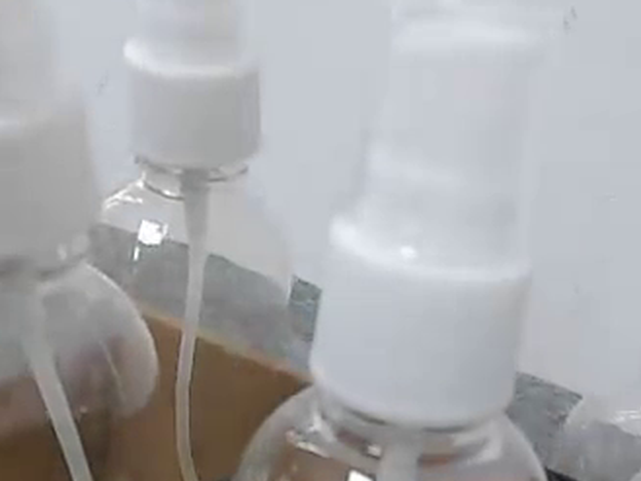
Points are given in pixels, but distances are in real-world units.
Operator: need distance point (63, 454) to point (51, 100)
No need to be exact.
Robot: 0.05 m
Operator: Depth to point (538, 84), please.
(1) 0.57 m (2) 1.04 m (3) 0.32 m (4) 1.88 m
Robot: 3
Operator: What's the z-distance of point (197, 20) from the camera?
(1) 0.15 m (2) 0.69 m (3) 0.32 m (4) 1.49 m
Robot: 1
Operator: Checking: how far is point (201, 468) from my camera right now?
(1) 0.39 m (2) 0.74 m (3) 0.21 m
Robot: 3
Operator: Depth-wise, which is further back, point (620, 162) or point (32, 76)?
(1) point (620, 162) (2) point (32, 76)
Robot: 1
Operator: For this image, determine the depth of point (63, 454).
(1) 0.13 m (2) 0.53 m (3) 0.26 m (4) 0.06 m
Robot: 1
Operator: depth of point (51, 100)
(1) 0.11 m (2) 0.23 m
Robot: 1
